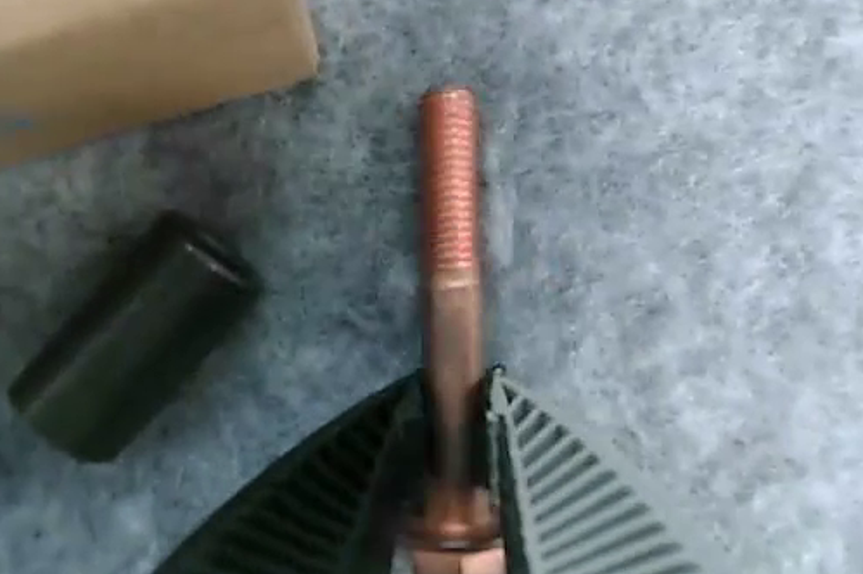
How wide does the loose black sleeve measure in m? Format: JSON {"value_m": 0.018}
distance from camera to the loose black sleeve in m? Format: JSON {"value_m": 0.107}
Can you estimate how long the loose black sleeve is in m? Format: JSON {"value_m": 0.036}
Camera distance of the cardboard box in m? Format: JSON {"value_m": 0.072}
How far is the copper bolt at (448,197) from the loose black sleeve at (130,339) in m? Format: JSON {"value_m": 0.049}
